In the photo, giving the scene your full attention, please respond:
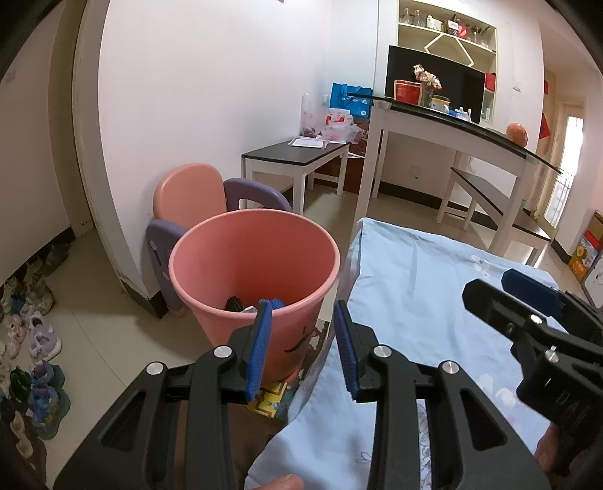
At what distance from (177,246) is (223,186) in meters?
0.539

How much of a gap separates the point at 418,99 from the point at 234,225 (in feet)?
4.876

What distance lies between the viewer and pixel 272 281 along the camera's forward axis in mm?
417

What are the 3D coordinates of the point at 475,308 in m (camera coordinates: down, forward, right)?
(0.032, 0.095, 0.092)

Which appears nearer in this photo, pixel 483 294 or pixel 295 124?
pixel 483 294

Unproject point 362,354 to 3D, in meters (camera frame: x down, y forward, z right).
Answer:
(0.039, 0.078, 0.022)

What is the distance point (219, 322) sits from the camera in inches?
8.52

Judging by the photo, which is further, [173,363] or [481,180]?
[481,180]

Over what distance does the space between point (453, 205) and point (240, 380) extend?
2128 millimetres

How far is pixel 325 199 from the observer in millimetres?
1704

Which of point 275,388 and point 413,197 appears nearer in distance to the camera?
point 275,388

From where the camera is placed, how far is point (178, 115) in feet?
1.877

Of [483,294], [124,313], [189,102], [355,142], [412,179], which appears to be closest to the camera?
[483,294]

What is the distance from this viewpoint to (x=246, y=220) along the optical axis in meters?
0.375

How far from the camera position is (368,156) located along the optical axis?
29.17 inches

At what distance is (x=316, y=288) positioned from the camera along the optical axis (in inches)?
13.27

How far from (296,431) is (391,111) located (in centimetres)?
81.1

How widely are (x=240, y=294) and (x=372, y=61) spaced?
1.940 m

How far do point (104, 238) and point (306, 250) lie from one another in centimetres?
77.7

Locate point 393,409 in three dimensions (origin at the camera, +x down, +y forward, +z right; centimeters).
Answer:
(4.5, 5.0, 2.6)

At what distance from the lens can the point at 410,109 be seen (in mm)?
556

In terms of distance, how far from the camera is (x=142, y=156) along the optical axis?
1.685 ft

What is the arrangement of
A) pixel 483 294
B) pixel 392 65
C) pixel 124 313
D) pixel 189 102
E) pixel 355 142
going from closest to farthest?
pixel 483 294 < pixel 189 102 < pixel 124 313 < pixel 392 65 < pixel 355 142
